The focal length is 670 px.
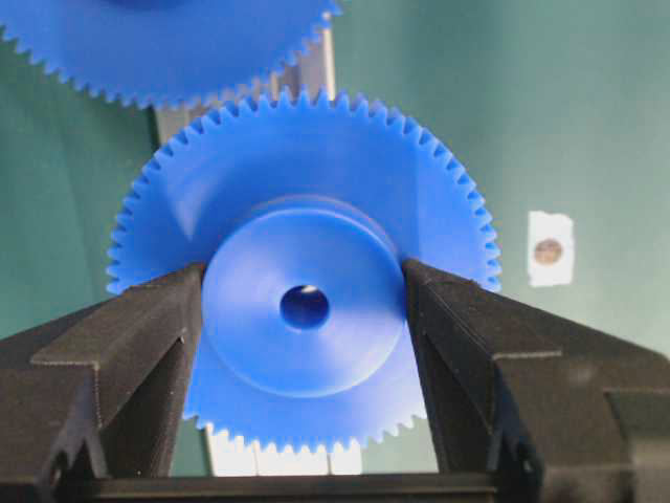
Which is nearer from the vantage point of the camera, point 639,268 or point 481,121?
point 481,121

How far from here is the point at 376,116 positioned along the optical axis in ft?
0.500

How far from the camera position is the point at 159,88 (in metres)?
0.196

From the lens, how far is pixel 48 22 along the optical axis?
0.190 meters

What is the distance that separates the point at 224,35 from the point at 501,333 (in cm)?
12.5

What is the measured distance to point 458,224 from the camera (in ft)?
0.531

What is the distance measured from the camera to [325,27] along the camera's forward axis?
0.191 metres

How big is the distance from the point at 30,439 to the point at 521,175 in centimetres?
21.4

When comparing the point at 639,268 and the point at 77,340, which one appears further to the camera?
the point at 639,268

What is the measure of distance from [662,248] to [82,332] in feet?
0.780

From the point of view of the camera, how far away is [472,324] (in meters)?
0.112

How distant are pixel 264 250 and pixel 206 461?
0.194 metres

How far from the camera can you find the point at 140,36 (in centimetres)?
19.1

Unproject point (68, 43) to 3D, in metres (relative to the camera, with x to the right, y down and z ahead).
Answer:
(-0.073, -0.059, 0.192)

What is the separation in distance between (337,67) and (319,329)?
12.1 centimetres

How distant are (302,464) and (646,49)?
21.7 cm

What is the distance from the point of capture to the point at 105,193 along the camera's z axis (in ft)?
0.866

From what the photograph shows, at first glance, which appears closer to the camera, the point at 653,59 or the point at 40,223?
the point at 653,59

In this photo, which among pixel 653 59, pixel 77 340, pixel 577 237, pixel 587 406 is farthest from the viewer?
pixel 577 237

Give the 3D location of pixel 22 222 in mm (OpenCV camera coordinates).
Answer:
(-122, -10, 269)

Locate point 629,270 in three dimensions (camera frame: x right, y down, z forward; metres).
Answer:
(0.126, 0.010, 0.273)

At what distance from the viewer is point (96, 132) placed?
255mm

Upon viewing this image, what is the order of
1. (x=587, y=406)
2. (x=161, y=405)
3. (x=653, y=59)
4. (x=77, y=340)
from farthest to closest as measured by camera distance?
(x=653, y=59), (x=161, y=405), (x=77, y=340), (x=587, y=406)
